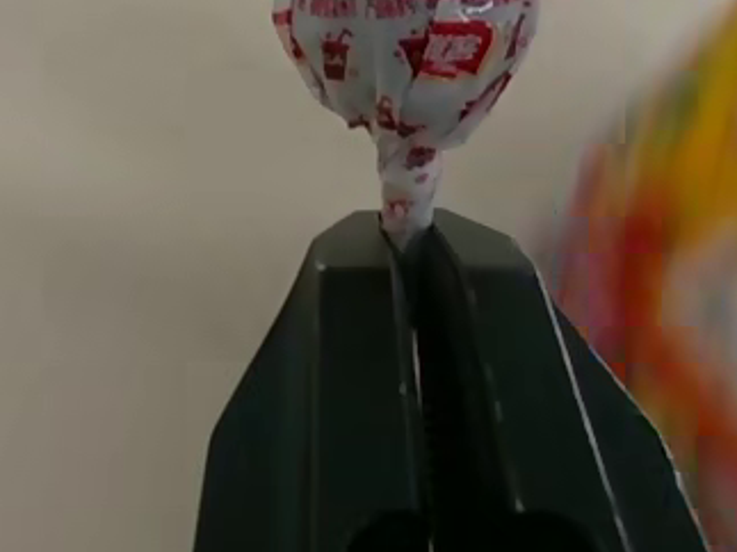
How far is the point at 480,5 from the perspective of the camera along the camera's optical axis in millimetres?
83

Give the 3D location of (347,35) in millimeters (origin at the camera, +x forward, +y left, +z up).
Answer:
(84, 2, 23)

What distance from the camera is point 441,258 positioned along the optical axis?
0.283 feet

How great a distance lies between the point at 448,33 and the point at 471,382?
3.3cm

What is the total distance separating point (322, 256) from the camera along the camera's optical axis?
3.33 inches

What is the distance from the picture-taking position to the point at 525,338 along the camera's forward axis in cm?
7.1

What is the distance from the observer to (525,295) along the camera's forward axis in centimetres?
7.7

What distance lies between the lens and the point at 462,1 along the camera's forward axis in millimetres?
82

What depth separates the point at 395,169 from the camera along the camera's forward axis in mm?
89

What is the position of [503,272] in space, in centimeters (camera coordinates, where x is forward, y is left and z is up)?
(8.1, -1.2, 0.0)

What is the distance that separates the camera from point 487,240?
0.088 meters

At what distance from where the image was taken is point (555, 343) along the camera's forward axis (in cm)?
7.2

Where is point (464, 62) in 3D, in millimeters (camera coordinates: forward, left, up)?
(84, -9, 20)
